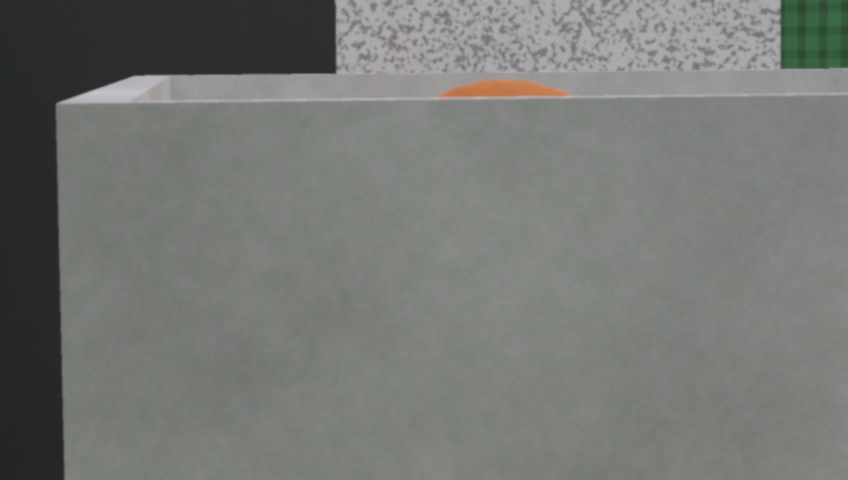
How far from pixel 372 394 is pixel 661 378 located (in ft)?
0.133

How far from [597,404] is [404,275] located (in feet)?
0.108

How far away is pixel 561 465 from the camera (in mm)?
313

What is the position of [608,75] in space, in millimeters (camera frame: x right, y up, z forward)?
(50, 44, 602)

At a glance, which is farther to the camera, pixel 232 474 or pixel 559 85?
pixel 559 85

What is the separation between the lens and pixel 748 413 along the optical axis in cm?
31.5

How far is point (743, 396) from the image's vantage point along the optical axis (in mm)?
314

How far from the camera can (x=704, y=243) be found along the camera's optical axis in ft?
1.023

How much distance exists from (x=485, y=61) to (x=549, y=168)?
3462mm

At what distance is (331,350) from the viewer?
30.8 centimetres

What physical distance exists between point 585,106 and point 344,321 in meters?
0.045

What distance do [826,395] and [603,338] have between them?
33mm

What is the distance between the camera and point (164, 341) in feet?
1.004

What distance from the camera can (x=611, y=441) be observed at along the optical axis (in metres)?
0.313

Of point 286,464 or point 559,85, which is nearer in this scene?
point 286,464

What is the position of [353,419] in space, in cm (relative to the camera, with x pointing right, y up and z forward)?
(-1.0, -2.5, 30.9)

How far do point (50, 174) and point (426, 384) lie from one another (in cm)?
71.2

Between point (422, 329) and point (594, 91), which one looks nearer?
point (422, 329)

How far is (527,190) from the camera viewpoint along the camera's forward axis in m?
0.309

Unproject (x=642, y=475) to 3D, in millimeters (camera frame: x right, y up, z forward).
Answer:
(31, -33, 314)

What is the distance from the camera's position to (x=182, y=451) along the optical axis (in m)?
0.308
